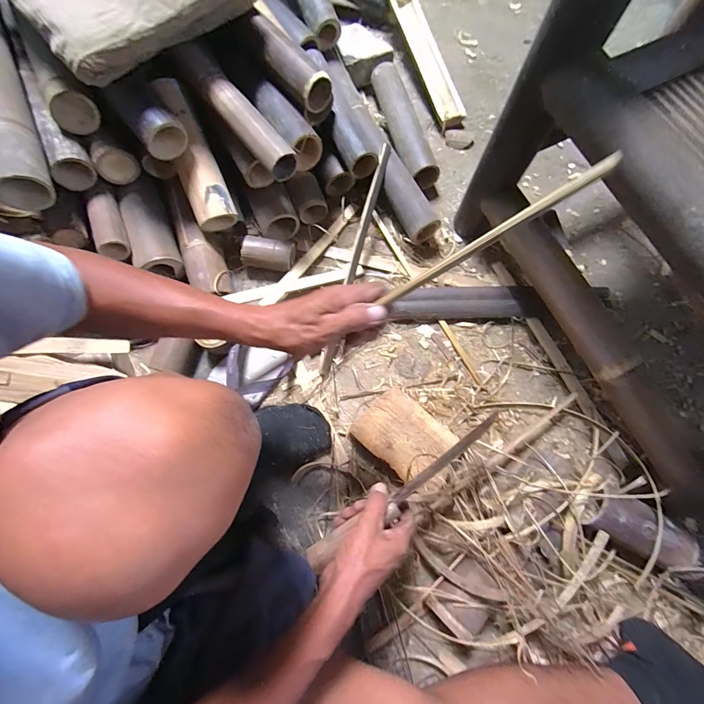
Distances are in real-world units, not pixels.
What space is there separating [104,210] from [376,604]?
0.784m

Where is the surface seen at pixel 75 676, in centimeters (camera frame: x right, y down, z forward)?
(-15.8, 18.4, 19.5)

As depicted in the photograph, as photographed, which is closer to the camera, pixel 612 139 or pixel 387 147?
pixel 612 139

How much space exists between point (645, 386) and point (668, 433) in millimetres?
86

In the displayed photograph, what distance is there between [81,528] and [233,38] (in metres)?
0.729

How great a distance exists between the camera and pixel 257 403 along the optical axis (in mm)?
603

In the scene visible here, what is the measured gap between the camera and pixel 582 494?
1.685 feet

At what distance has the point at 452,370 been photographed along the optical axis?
637 millimetres

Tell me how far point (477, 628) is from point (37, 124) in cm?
100.6

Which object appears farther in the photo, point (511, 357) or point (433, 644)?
point (511, 357)

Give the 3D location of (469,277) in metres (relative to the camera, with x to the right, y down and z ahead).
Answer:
(0.234, -0.147, 0.680)

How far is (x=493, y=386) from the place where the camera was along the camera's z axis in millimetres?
628

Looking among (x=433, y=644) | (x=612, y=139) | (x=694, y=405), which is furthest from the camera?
(x=694, y=405)

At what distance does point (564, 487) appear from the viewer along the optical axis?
0.513m

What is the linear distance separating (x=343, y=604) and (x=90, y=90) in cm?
79.6

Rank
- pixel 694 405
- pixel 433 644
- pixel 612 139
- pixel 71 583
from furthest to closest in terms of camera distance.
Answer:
pixel 694 405
pixel 433 644
pixel 612 139
pixel 71 583

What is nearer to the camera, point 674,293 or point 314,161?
point 314,161

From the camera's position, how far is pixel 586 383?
2.051ft

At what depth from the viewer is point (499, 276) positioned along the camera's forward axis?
667mm

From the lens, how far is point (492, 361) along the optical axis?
0.641 m

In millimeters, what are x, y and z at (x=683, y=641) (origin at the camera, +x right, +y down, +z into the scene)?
(499, 435, 516)

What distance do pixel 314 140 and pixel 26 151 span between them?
41.9cm

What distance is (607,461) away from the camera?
0.592 meters
